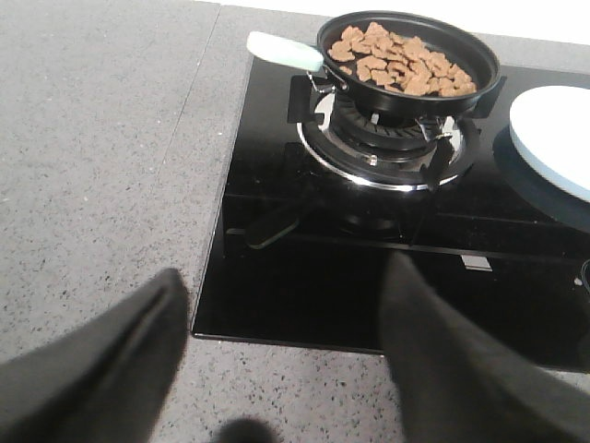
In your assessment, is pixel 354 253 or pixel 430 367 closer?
pixel 430 367

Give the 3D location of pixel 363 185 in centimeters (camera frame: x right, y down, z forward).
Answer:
(6.2, -1.4, 40.9)

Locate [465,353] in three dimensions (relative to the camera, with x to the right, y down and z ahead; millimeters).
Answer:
(31, 28, 83)

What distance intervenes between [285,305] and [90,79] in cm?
34.6

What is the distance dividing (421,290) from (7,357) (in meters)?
0.28

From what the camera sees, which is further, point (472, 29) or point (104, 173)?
point (472, 29)

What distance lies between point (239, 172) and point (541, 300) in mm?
265

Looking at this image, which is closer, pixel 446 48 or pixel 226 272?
pixel 226 272

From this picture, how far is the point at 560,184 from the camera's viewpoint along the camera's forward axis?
42.2 centimetres

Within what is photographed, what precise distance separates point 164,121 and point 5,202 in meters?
0.16

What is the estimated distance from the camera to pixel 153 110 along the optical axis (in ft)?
1.54

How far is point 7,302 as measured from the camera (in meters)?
0.30

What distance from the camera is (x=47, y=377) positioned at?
68 mm

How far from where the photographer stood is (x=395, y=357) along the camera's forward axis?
0.358 ft

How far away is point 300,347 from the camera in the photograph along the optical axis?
0.30 metres

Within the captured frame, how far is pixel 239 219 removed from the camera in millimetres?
371

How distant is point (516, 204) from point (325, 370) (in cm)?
24.2

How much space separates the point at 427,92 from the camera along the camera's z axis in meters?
0.40

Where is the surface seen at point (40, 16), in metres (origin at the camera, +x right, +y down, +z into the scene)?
(-0.329, -0.237, 0.585)

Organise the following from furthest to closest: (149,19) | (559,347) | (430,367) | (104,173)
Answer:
(149,19) → (104,173) → (559,347) → (430,367)

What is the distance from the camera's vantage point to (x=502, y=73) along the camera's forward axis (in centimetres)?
59.1

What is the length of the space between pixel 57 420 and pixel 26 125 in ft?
1.45

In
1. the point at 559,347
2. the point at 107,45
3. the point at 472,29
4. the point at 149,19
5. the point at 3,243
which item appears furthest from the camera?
the point at 472,29
